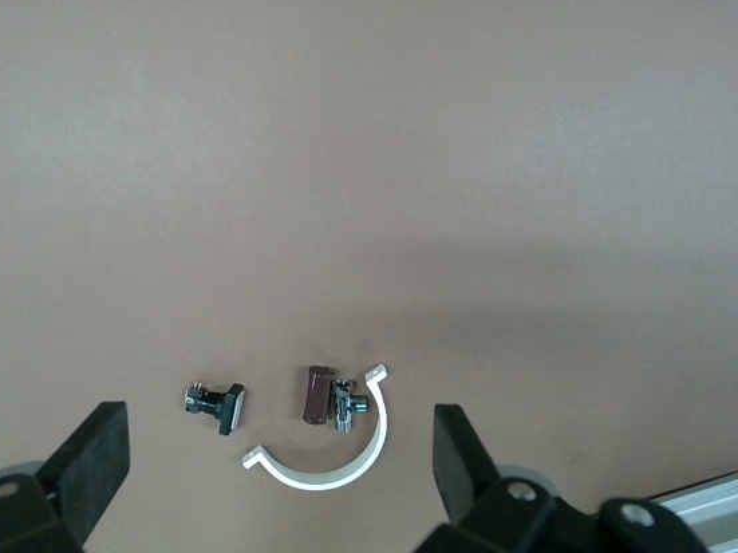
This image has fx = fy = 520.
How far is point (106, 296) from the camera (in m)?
0.593
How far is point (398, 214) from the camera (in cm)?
59.6
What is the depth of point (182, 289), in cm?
59.5
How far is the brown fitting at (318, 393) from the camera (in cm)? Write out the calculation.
Real span ≈ 6.6 cm
Endpoints: (315, 425), (322, 368)
Span in the image = √((322 − 315)² + (425 − 368)²) = 57 px
Depth = focal length × real span ÷ span in the image = 520 × 6.6 ÷ 57 = 60.2 cm
